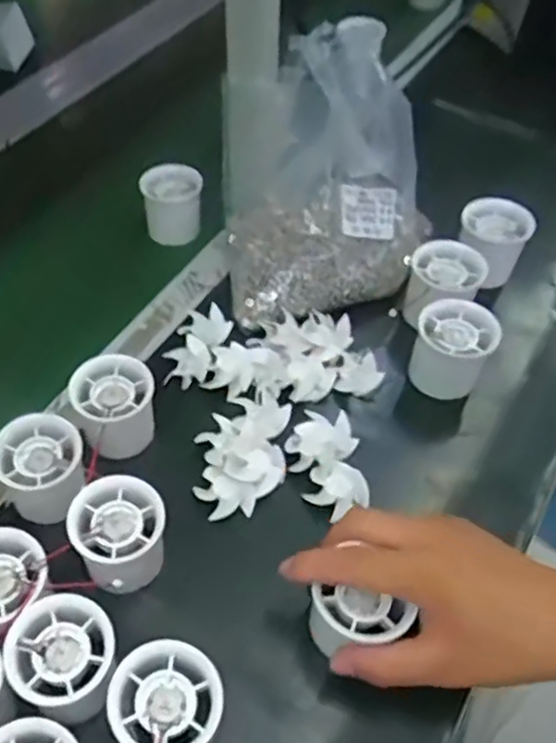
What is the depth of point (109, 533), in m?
0.398
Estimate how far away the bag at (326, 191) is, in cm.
53.3
